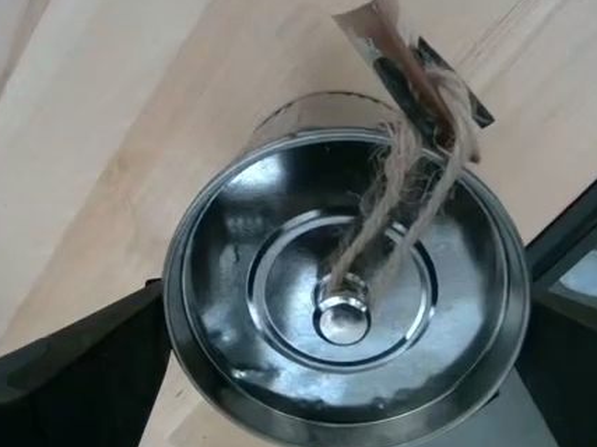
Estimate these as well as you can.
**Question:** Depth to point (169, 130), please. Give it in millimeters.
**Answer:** 173 millimeters or so.

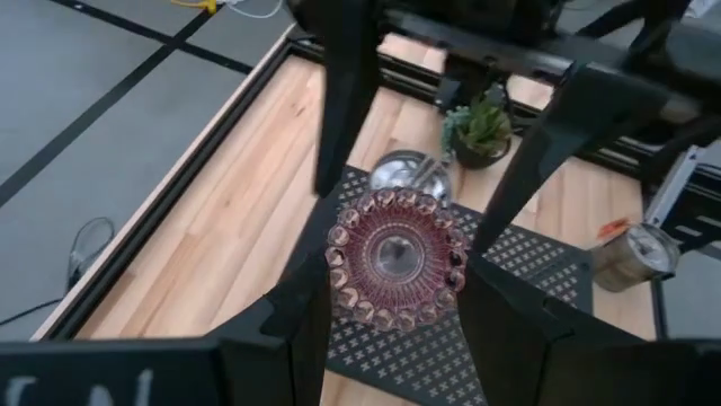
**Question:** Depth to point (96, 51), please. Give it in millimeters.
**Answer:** 1827 millimeters or so.

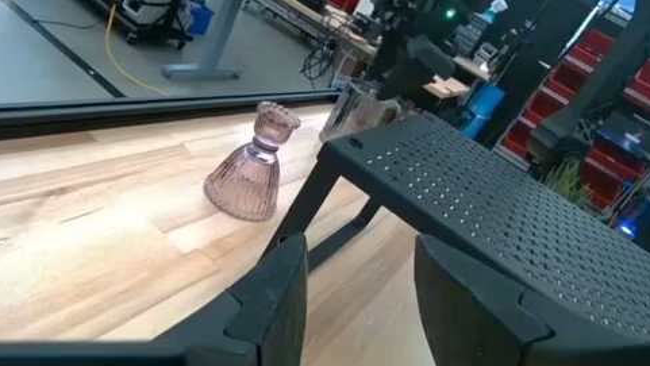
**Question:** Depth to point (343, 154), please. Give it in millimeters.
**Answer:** 229 millimeters or so.

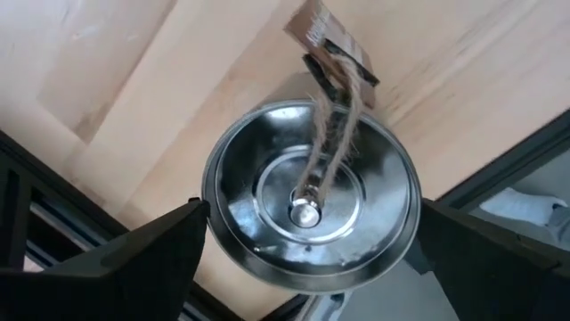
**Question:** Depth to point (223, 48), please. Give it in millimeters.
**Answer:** 170 millimeters or so.

